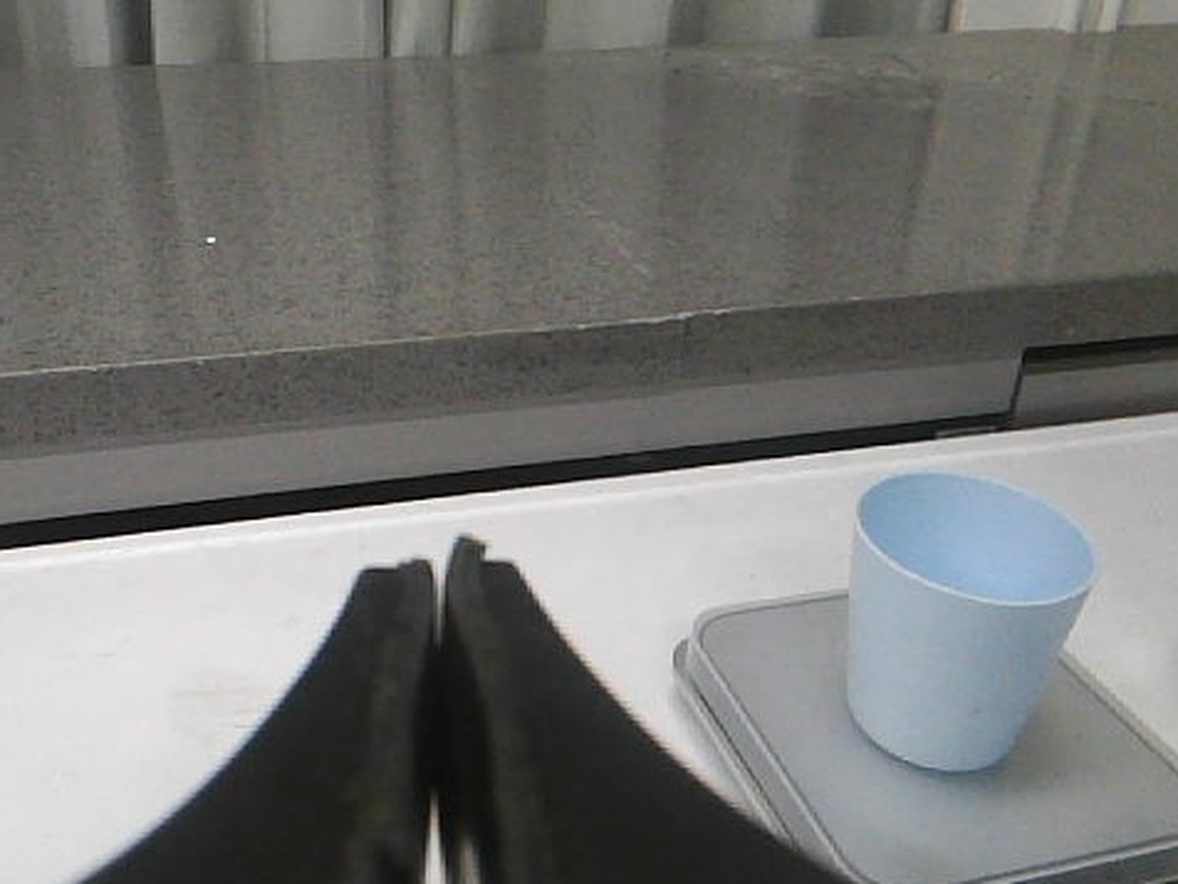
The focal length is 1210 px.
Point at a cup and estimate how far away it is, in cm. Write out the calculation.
Position in the image: (968, 570)
Opposite edges: (943, 767), (984, 480)
Size in the image = sqrt((984 - 943)^2 + (767 - 480)^2) = 290 px
True size ≈ 9.9 cm
Depth = focal length * true size / size in the image = 1210 * 9.9 / 290 = 41.3 cm
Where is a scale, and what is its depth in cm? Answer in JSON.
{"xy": [1067, 855], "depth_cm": 38.9}
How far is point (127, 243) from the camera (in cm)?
70.6
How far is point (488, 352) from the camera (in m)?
0.605
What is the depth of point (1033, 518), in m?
0.417
